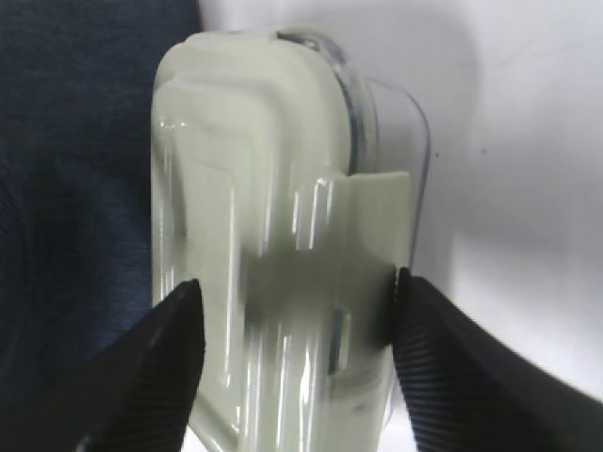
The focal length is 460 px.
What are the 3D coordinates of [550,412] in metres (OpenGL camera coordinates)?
(0.034, -0.028, -0.064)

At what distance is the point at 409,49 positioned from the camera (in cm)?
15.3

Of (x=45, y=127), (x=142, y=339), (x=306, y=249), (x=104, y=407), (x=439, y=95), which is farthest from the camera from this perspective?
(x=45, y=127)

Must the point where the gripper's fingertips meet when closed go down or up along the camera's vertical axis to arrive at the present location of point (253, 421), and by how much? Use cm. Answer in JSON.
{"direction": "down", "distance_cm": 3.3}

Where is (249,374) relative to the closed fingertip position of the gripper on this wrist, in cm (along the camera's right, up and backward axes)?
(-1.4, -2.0, -0.6)

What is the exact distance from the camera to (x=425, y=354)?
0.097 meters

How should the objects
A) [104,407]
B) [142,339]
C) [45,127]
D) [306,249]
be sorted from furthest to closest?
[45,127] → [306,249] → [142,339] → [104,407]

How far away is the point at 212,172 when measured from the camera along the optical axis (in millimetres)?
133

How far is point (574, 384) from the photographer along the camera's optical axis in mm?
125

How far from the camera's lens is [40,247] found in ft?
0.614

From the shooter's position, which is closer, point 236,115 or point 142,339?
point 142,339

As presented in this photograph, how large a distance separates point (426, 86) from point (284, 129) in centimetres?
6.4

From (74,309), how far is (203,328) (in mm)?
119

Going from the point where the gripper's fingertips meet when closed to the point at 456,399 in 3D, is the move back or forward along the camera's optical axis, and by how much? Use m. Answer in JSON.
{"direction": "back", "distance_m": 0.040}

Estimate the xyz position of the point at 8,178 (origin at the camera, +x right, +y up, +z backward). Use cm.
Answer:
(-10.8, 1.1, -17.0)

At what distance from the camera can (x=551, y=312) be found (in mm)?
127

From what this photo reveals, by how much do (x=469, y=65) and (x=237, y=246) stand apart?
8.6 cm

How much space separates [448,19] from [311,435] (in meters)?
0.125

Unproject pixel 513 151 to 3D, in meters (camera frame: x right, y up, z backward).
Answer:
(0.059, 0.016, -0.130)

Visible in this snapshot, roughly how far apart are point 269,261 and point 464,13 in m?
0.092

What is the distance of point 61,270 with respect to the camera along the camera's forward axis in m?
0.197

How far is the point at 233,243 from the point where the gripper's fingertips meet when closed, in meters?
0.025

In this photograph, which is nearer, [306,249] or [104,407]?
[104,407]

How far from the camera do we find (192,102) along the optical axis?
5.42 inches

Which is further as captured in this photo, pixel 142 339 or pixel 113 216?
pixel 113 216

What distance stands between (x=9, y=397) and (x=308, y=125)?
0.571 feet

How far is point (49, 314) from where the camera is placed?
19.8cm
